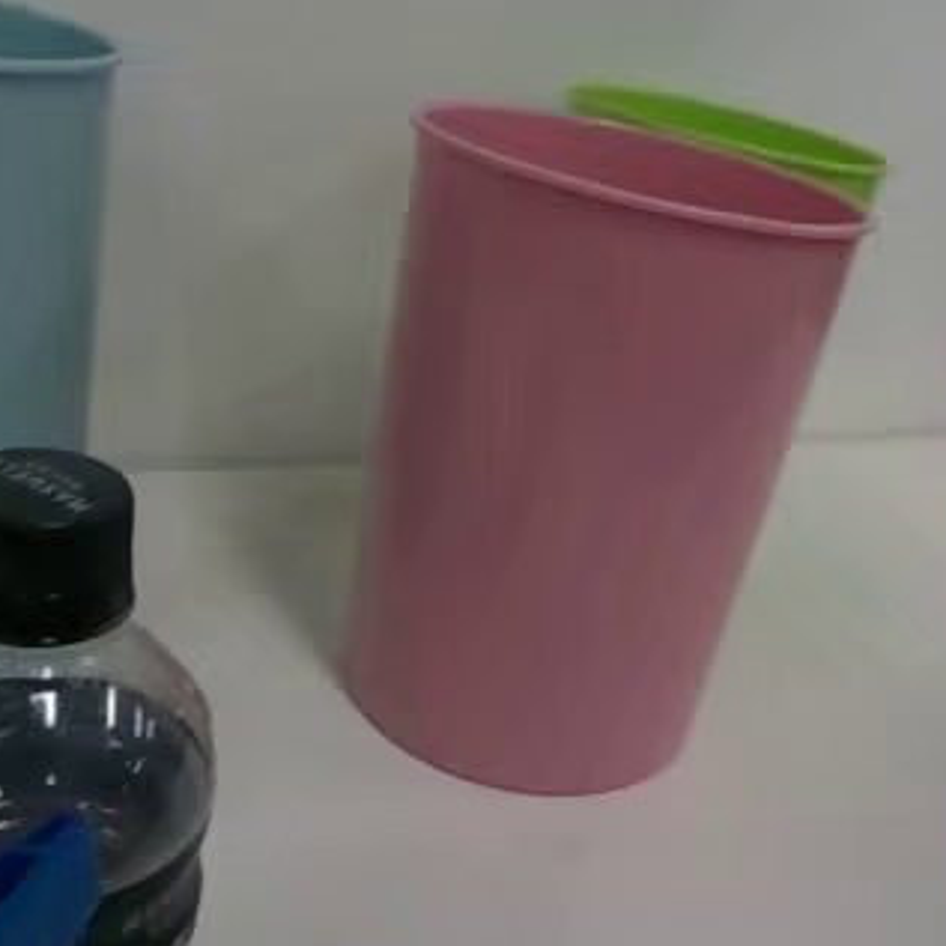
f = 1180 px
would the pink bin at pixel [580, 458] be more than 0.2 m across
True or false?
False
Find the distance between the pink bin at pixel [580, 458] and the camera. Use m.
Roughly 0.375 m.
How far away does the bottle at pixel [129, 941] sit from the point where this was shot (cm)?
The depth is 21.4 cm.
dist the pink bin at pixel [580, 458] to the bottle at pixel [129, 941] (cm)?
Straight line: 20.6 cm.
